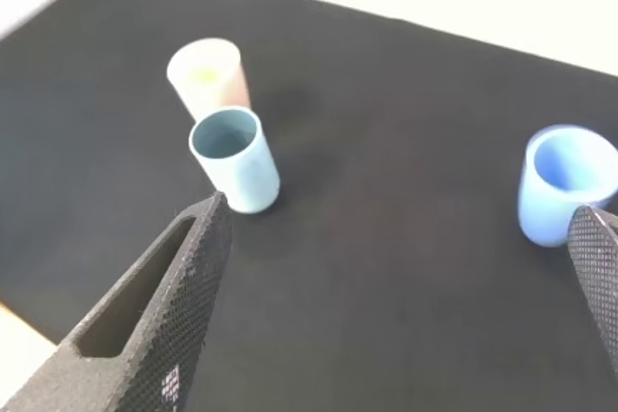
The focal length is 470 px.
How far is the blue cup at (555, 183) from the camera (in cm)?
42.2
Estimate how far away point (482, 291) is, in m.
0.454
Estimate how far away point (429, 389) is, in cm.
41.1
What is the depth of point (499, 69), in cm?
60.6
